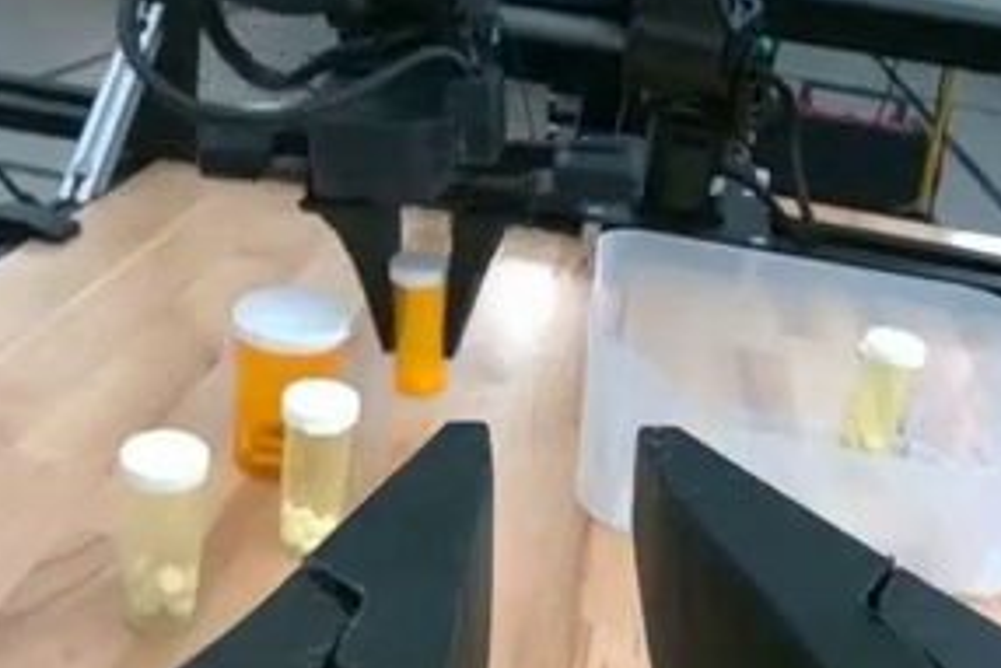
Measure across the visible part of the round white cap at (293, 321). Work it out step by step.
Real size: about 4.6 cm
Edge pixels: (232, 321), (351, 321)
Size in the image = 351 - 232 = 119 px
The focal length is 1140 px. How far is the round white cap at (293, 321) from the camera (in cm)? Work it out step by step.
Distance from the camera = focal length * real size / size in the image = 1140 * 4.6 / 119 = 44.1 cm
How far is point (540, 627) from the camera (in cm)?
39.2
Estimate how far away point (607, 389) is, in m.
0.436
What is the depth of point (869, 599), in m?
0.070
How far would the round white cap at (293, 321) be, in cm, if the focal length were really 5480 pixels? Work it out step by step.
Distance from the camera = focal length * real size / size in the image = 5480 * 4.6 / 119 = 211.8 cm
